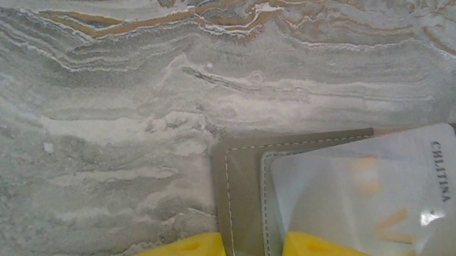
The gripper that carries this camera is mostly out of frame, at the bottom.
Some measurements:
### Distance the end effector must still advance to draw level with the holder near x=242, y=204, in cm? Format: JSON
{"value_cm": 0.9}

